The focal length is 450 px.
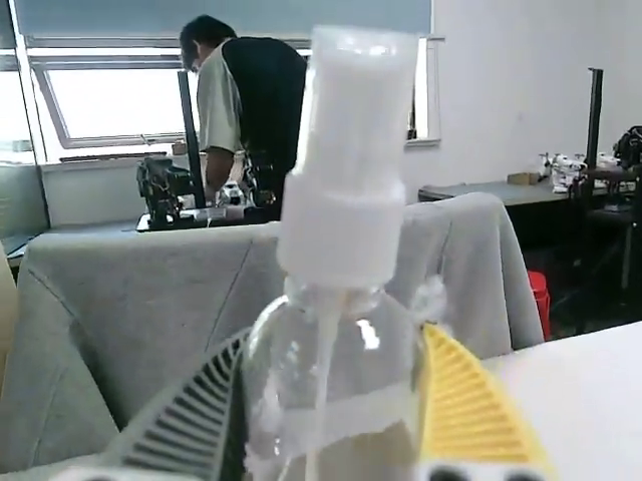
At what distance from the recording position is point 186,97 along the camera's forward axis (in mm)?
1766

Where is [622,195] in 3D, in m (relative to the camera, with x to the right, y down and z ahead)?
(1.153, -0.179, 1.739)

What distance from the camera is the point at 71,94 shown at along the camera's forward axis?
219.9 centimetres

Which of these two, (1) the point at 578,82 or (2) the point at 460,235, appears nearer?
(2) the point at 460,235

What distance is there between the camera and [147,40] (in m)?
2.220

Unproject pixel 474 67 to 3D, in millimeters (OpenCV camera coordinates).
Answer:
(840, -958, 2487)

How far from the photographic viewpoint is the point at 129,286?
1.374 feet

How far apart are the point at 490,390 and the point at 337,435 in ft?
0.106

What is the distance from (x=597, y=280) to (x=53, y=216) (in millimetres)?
2462

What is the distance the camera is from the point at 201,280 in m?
0.427

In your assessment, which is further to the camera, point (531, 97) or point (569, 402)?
point (531, 97)

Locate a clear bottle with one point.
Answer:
[331, 392]

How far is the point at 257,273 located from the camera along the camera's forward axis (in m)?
0.433

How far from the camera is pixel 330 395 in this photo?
0.094m

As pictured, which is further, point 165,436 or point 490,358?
point 490,358

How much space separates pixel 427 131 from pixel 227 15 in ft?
3.958

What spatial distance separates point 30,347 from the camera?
0.414 meters

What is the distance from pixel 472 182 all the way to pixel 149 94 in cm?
181.1
